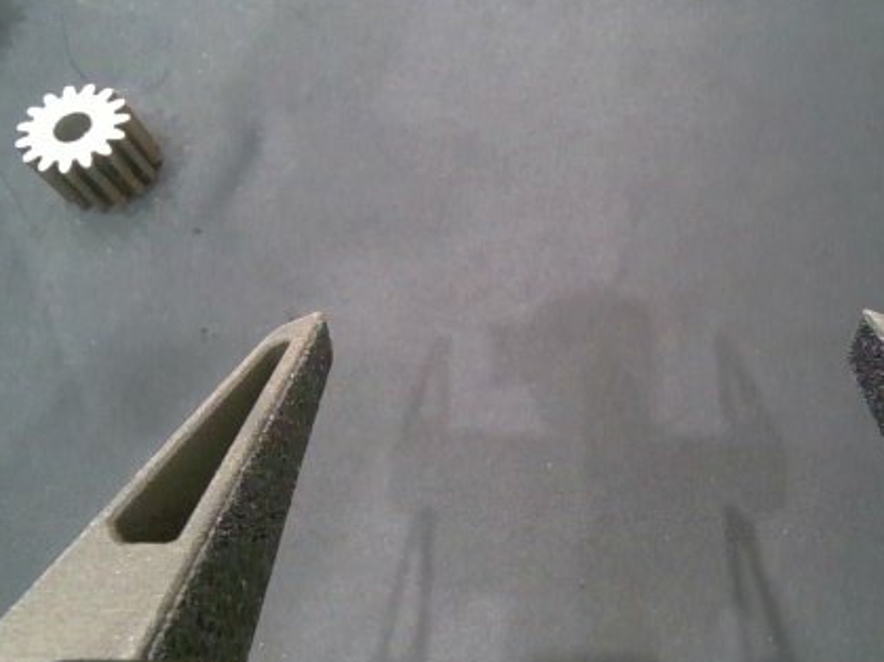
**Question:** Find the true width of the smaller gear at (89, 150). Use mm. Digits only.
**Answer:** 41

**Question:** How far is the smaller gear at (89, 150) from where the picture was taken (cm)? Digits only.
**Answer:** 25.5

